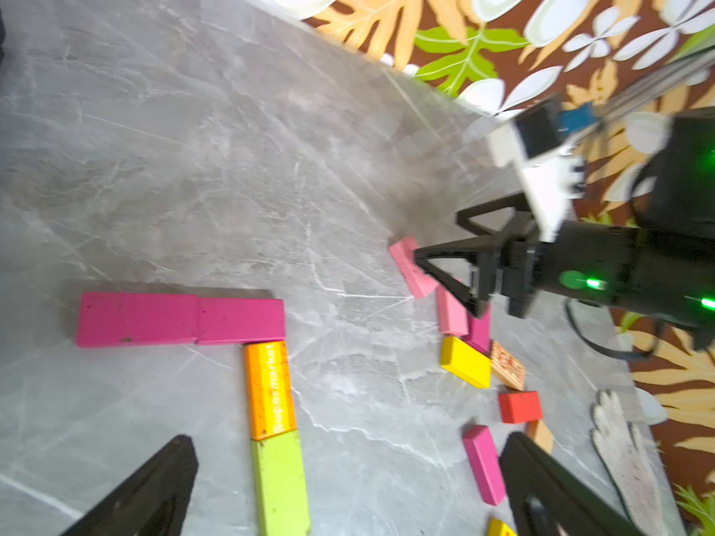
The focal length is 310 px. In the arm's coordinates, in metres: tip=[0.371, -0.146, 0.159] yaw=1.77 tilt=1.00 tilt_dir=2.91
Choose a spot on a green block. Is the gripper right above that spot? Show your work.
Green block: at (281, 491)
Spot straight below the gripper: (228, 435)
Gap right in the image ≈ 0.034 m
Gap up in the image ≈ -0.031 m
Image right, in the arm's axes = (cos(yaw), sin(yaw)) = (cos(1.77), sin(1.77)) = (-0.198, 0.980)
Image up, in the arm's axes = (-sin(yaw), cos(yaw)) = (-0.980, -0.198)
Move = gap right · image right + gap up · image up = 0.034 · (-0.198, 0.980) + (-0.031) · (-0.980, -0.198) = (0.024, 0.039) m
Goal = tip + move = (0.371, -0.146) + (0.024, 0.039) = (0.395, -0.107) m
Distance to move = √(0.024² + 0.039²) = 0.046 m
Lined up (within 0.02 m)? 0.046 ≥ 0.02, so no
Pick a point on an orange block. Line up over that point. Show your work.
Orange block: at (269, 389)
Spot straight below the gripper: (228, 435)
Gap right in the image ≈ 0.021 m
Gap up in the image ≈ 0.026 m
Image right, in the arm's axes = (cos(yaw), sin(yaw)) = (cos(1.77), sin(1.77)) = (-0.198, 0.980)
Image up, in the arm's axes = (-sin(yaw), cos(yaw)) = (-0.980, -0.198)
Move = gap right · image right + gap up · image up = 0.021 · (-0.198, 0.980) + 0.026 · (-0.980, -0.198) = (-0.030, 0.015) m
Goal = tip + move = (0.371, -0.146) + (-0.030, 0.015) = (0.341, -0.131) m
Distance to move = √((-0.030)² + 0.015²) = 0.034 m
Lined up already (within 0.02 m)? 0.034 ≥ 0.02, so no
